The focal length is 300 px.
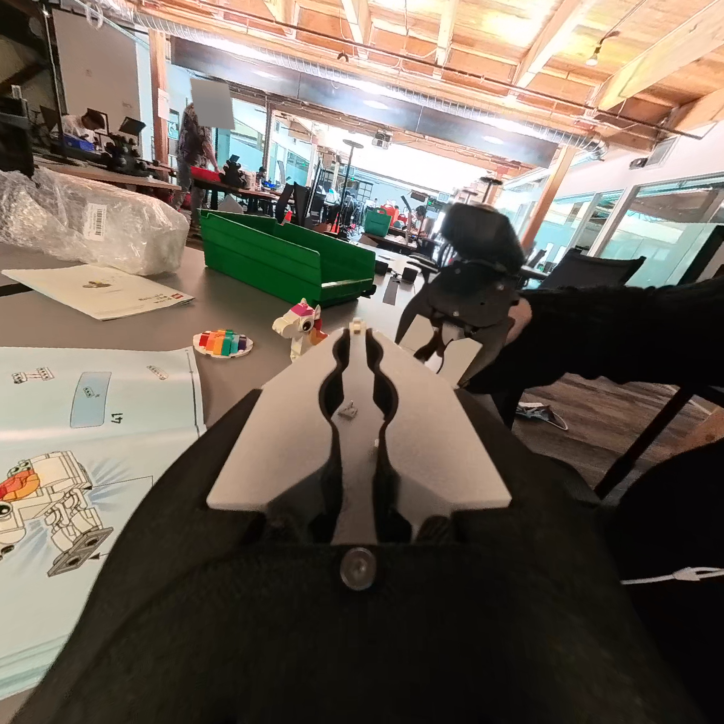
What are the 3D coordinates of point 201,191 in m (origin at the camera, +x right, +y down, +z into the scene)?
(-2.328, -2.471, 4.408)

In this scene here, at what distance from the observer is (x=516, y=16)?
3.571 meters

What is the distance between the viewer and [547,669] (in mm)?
40

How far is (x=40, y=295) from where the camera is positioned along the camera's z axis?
354 mm

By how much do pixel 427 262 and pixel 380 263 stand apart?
1.689 m

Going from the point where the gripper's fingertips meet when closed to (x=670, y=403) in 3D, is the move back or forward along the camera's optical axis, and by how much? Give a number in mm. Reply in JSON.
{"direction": "forward", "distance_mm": 523}

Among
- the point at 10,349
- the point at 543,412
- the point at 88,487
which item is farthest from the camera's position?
the point at 543,412

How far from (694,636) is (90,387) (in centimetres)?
41.0

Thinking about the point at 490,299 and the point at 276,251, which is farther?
the point at 276,251

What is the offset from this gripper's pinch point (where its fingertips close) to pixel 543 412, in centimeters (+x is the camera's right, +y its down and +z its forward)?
(129.1, 37.4, 201.2)

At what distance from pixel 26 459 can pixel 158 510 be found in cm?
17.4

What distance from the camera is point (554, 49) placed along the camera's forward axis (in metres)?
3.529

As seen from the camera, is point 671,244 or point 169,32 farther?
point 169,32

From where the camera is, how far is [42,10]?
3.911 m

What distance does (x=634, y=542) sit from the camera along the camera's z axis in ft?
0.741

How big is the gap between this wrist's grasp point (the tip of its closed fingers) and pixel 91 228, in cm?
50.5

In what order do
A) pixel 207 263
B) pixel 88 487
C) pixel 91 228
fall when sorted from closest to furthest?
pixel 88 487
pixel 91 228
pixel 207 263

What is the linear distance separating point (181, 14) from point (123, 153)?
4236 millimetres

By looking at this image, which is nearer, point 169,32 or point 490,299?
point 490,299

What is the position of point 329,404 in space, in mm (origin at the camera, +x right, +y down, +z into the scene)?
(-10, 13, 97)

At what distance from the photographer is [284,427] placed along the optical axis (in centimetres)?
8.2

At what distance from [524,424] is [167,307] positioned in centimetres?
215.7

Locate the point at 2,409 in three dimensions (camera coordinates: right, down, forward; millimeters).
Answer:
(-223, 29, 188)

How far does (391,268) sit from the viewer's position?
1.892 metres

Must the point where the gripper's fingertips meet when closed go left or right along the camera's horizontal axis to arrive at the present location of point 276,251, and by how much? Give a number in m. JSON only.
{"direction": "left", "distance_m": 0.141}

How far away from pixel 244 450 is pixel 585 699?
7.1 centimetres

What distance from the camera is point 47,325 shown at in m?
0.306
